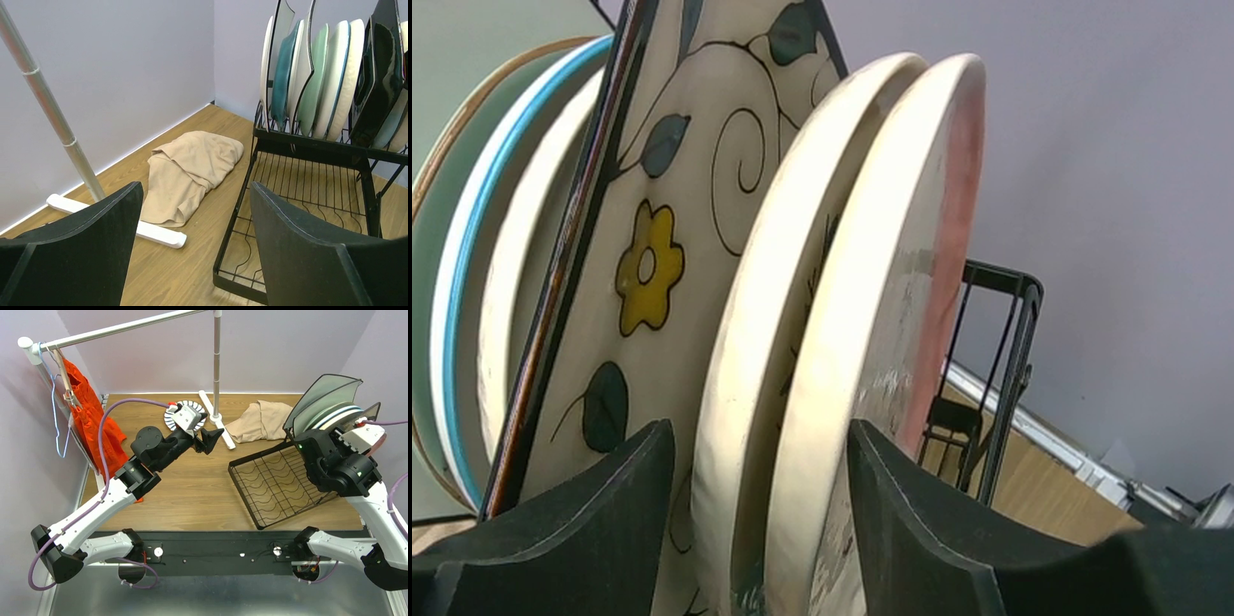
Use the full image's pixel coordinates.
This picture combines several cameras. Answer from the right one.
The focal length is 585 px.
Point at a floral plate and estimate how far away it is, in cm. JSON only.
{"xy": [674, 252], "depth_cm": 15.4}
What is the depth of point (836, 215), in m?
0.133
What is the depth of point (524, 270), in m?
0.139
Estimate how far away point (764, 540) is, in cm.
14.8
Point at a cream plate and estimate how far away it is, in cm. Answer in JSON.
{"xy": [770, 387], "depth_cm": 12.5}
